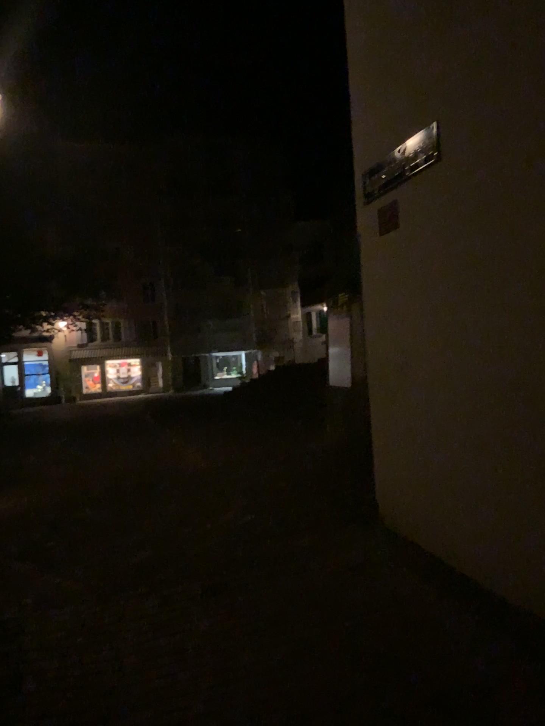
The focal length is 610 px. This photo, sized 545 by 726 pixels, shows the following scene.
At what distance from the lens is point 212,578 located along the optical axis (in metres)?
3.86

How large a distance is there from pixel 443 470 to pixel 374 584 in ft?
2.64

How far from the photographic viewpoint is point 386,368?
3898 millimetres

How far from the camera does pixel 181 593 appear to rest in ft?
12.1

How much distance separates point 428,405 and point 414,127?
157 cm

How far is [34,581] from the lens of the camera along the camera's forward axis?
399 centimetres

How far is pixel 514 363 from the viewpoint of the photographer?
2.78m

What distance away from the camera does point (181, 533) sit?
4809 mm

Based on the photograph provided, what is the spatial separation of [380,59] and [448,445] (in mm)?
2371

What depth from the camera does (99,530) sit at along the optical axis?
4.97m

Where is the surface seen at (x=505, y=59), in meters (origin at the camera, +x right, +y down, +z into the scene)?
(1.02, -1.29, 2.66)

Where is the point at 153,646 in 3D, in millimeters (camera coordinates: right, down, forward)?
(-599, 1482, 3086)

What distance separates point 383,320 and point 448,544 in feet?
4.60

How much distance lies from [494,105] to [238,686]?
285cm

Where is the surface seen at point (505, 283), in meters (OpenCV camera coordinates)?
(1.07, -0.33, 2.79)

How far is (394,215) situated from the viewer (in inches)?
146

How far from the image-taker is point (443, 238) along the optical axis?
322 cm
